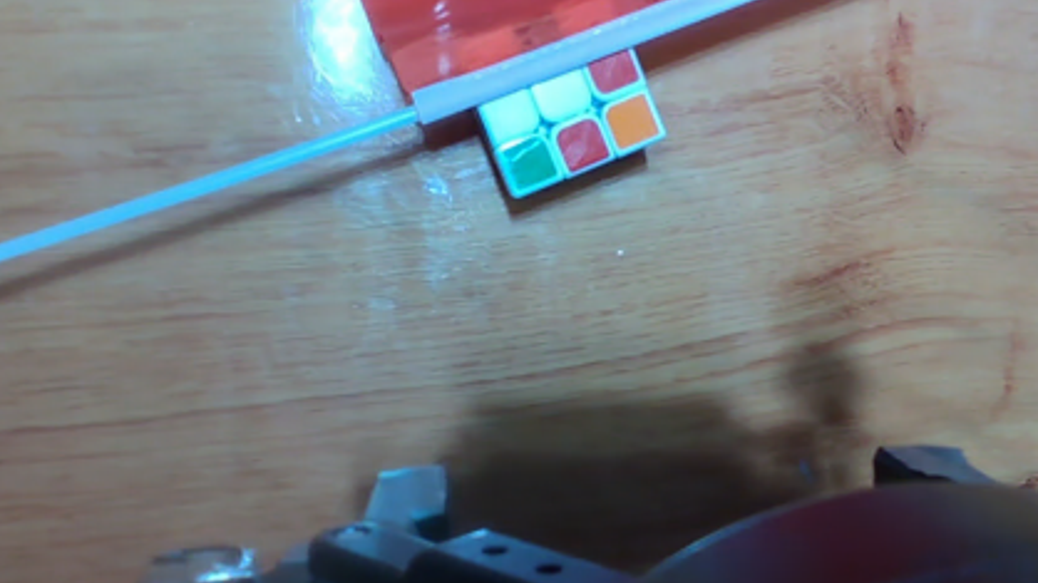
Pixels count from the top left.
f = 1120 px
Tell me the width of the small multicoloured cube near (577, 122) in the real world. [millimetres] 32mm wide.
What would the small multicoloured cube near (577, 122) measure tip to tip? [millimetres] Probably 55mm.
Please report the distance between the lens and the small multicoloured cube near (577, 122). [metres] Roughly 0.369m.
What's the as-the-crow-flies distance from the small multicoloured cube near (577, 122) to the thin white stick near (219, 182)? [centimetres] Just about 11.9cm.
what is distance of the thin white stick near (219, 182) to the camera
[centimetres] I'd estimate 36.7cm.
